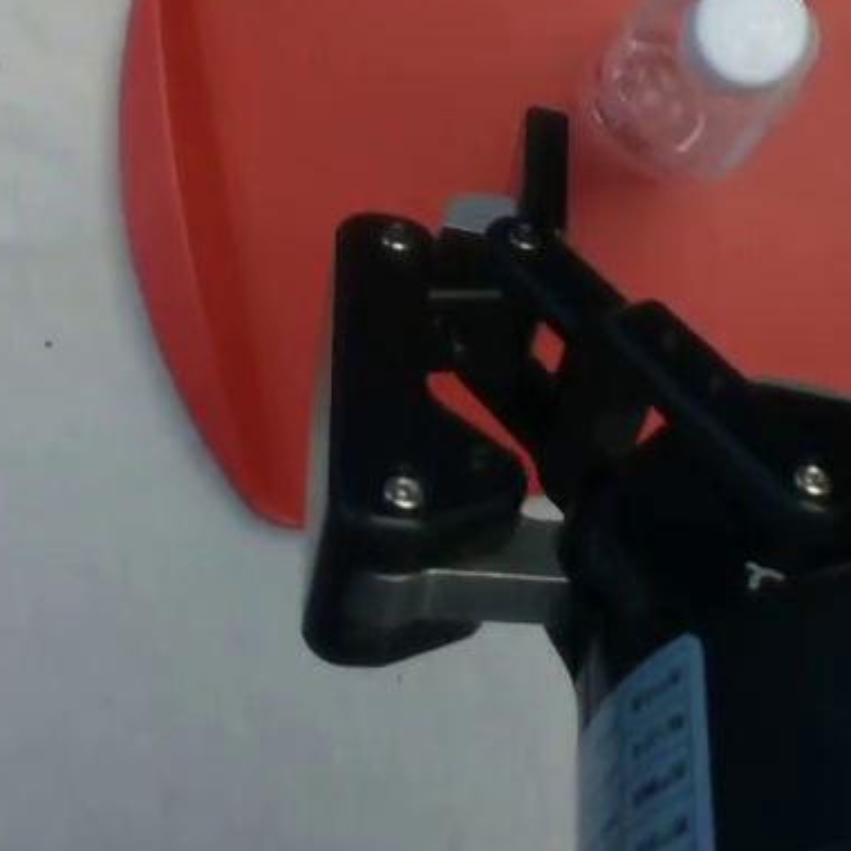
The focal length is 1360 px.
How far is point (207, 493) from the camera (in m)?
0.586
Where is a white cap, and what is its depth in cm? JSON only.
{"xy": [749, 23], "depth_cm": 35.1}
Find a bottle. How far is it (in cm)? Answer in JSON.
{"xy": [704, 68], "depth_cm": 35.6}
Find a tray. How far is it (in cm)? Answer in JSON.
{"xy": [341, 50], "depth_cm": 56.9}
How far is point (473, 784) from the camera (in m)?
0.617
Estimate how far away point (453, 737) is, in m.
0.613
